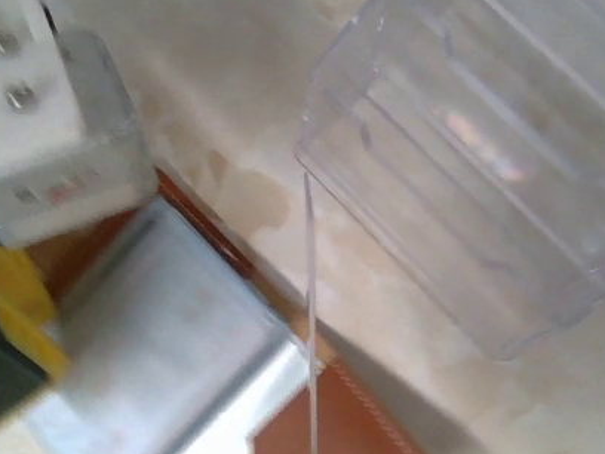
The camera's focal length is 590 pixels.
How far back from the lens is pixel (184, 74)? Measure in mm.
Pixel (184, 74) has a depth from the camera of 231 mm.

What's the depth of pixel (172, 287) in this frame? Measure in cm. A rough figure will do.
Pixel (172, 287) sits 21 cm from the camera.

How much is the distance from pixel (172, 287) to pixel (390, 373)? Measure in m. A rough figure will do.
distance from pixel (172, 287) to pixel (390, 373) is roughly 0.08 m

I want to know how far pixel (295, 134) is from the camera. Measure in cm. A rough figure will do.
The camera sees pixel (295, 134) at a depth of 22 cm.

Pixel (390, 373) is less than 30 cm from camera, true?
yes

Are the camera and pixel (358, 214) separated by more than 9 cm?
yes

